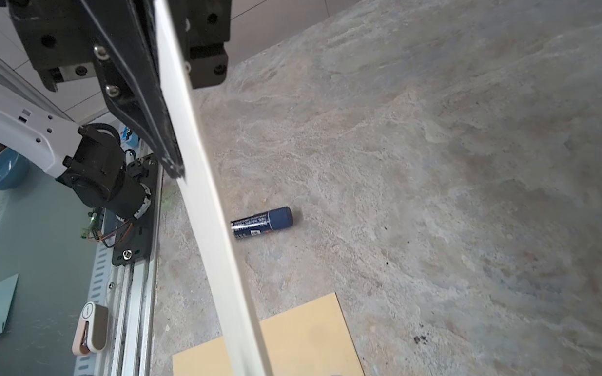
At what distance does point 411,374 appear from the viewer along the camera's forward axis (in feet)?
1.031

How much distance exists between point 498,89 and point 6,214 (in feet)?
3.133

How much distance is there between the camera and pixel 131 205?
0.491 m

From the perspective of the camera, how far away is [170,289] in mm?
438

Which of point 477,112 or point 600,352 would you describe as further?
point 477,112

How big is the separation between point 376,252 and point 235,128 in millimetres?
312

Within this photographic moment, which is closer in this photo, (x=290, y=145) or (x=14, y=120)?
(x=14, y=120)

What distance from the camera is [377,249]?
0.383 m

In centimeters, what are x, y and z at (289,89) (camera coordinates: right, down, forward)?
(-2.4, -15.1, 56.2)

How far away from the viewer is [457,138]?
425 millimetres

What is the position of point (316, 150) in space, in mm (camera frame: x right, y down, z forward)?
(18, -48, 481)

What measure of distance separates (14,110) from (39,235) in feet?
1.156

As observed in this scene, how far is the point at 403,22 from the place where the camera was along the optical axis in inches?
21.74

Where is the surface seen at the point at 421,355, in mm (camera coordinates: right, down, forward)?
(111, 149, 320)

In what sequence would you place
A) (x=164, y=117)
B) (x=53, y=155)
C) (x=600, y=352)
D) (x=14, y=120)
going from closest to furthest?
(x=164, y=117)
(x=600, y=352)
(x=14, y=120)
(x=53, y=155)

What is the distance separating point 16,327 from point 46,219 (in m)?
0.206

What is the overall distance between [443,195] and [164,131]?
0.343 meters

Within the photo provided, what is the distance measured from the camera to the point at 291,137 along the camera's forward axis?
20.03 inches

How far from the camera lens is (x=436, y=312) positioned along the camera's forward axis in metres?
0.336

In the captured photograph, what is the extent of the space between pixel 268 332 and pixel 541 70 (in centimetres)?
42.6

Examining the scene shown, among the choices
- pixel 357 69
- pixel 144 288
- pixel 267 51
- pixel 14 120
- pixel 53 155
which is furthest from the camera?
pixel 267 51

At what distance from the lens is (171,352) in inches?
15.37

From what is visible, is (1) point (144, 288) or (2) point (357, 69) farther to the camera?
(2) point (357, 69)
